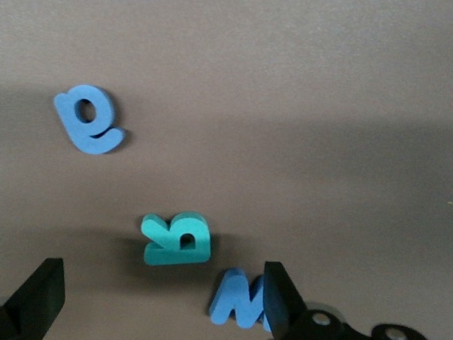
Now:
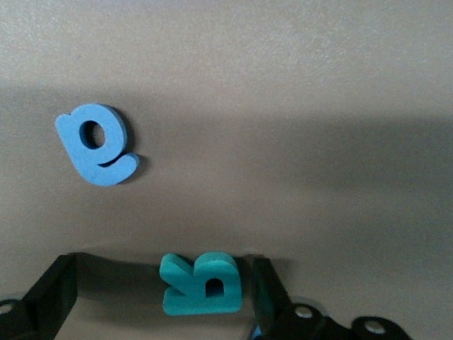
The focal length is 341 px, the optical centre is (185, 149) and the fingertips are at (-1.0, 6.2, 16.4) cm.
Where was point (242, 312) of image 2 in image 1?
[211, 263]
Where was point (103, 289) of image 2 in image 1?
[90, 246]
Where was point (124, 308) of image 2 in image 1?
[110, 261]
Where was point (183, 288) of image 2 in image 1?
[161, 242]
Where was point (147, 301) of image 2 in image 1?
[129, 256]
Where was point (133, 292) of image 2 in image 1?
[118, 247]
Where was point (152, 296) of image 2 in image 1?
[135, 251]
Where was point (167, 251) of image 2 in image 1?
[148, 211]
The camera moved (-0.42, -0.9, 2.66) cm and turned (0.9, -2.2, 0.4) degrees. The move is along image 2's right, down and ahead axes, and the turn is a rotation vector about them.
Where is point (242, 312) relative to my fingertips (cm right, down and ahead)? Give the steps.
Match in image 1: (211, 263)
Lens distortion: small
Without the rotation = (211, 263) rotated by (-0.9, 2.2, -0.4) degrees = (225, 269)
Parallax in y = 269 - 312 = -43 px
Pixels from centre = 269 - 149 = 120 px
Depth = (focal length * move down - pixels from centre * move ahead) / parallax = (341 * (-0.9) - 120 * 2.66) / (-43) = (-306.9 - 319.2) / (-43) = -626.1 / (-43) = 14.6 cm
Right of the camera = (x - centre x) * depth / focal length = (242 - 185) * 14.6 / 341 = 2.4 cm
Down from the camera = (y - centre y) * depth / focal length = (312 - 149) * 14.6 / 341 = 7.0 cm
Offset = (right, down, depth) - fingertips = (2.4, 7.0, 14.6) - (-1.0, 6.2, 16.4) = (3.4, 0.8, -1.8) cm
If I closed now, would that point be between the fingertips? maybe
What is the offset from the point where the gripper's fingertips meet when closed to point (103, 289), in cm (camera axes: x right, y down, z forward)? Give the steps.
Match in image 1: (90, 246)
Lens distortion: small
Without the rotation = (90, 246) rotated by (-0.9, 2.2, -0.4) degrees = (104, 251)
Parallax in y = 251 - 289 = -38 px
Pixels from centre = 251 - 149 = 102 px
Depth = (focal length * move down - pixels from centre * move ahead) / parallax = (341 * (-0.9) - 102 * 2.66) / (-38) = (-306.9 - 271.32) / (-38) = -578.22 / (-38) = 15.2 cm
Right of the camera = (x - centre x) * depth / focal length = (103 - 185) * 15.2 / 341 = -3.7 cm
Down from the camera = (y - centre y) * depth / focal length = (289 - 149) * 15.2 / 341 = 6.2 cm
Offset = (right, down, depth) - fingertips = (-3.7, 6.2, 15.2) - (-1.0, 6.2, 16.4) = (-2.7, 0.0, -1.2) cm
If I closed now, would that point be between the fingertips? maybe
